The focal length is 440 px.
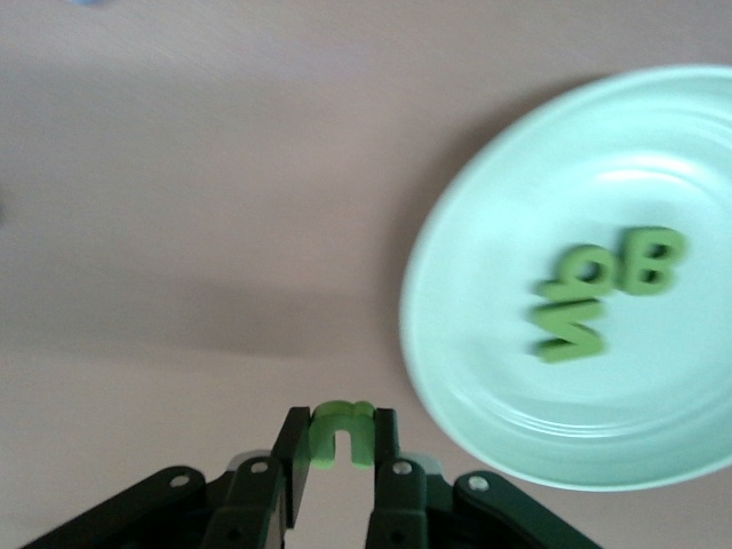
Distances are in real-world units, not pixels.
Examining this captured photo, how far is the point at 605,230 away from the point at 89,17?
240mm

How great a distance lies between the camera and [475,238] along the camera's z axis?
0.201 metres

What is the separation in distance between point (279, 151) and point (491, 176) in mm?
93

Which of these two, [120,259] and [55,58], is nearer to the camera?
[55,58]

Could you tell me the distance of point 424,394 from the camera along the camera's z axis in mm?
210

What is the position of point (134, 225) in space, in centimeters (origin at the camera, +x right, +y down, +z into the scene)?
(-11.5, -2.6, 21.6)

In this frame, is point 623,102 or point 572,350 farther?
point 572,350

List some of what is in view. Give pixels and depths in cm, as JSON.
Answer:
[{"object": "green letter", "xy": [324, 436], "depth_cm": 15.3}]

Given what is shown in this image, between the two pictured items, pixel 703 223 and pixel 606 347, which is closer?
pixel 703 223

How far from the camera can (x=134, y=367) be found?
24.8 cm

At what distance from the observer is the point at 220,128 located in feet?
0.645

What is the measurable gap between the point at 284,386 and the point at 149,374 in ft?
0.253

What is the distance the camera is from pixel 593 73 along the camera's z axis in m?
0.181

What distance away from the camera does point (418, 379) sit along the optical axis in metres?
0.207

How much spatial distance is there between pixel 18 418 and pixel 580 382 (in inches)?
12.85

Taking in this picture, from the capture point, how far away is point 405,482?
0.365 feet

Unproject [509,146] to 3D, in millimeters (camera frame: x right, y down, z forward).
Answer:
(55, -52, 173)

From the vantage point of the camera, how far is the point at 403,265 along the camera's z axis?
0.712ft
